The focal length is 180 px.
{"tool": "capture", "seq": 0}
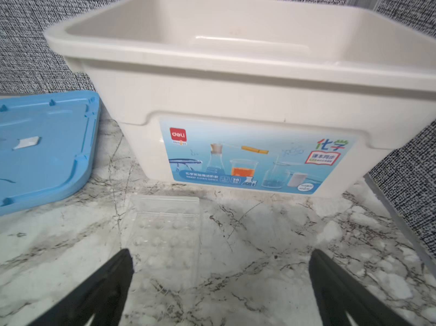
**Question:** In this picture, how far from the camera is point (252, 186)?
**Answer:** about 23.4 centimeters

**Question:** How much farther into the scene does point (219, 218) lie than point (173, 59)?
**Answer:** about 11.5 centimeters

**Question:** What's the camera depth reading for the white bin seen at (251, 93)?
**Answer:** about 13.1 centimeters

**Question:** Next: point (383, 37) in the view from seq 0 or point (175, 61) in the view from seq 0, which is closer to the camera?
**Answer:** point (175, 61) in the view from seq 0

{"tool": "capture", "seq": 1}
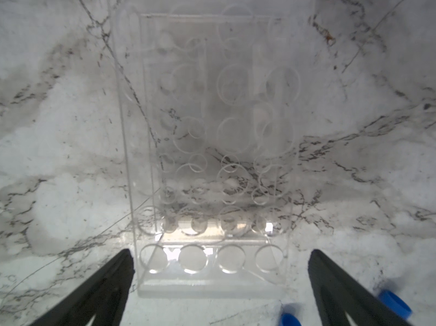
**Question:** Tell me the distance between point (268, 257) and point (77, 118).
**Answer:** about 14.8 centimeters

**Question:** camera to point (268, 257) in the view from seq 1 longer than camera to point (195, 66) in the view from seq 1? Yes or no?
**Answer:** yes

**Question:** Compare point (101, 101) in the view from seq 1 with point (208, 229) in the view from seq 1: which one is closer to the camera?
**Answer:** point (101, 101) in the view from seq 1

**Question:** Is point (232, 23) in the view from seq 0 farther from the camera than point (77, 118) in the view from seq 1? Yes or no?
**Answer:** yes

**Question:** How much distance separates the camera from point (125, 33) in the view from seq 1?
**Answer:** about 9.6 centimeters

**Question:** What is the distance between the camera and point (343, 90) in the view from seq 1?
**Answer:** about 10.2 centimeters

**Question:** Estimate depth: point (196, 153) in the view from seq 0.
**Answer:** about 19.3 centimeters

